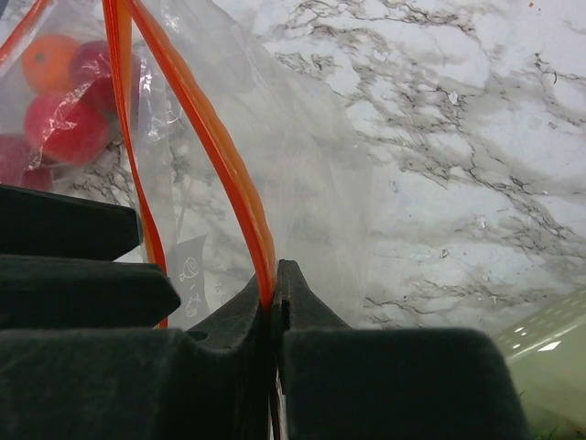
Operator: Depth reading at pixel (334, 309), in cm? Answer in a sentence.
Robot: Judging by eye, pixel (334, 309) is 35.8cm from the camera.
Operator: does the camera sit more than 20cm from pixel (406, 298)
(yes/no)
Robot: Yes
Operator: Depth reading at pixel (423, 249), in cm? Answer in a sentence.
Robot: Pixel (423, 249) appears at a camera distance of 34.2cm.
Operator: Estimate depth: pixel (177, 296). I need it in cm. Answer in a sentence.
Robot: The image puts pixel (177, 296) at a depth of 9.9cm.
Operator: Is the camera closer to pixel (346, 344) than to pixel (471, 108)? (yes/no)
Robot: Yes
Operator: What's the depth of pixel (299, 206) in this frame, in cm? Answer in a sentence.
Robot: The camera depth at pixel (299, 206) is 37.6cm.
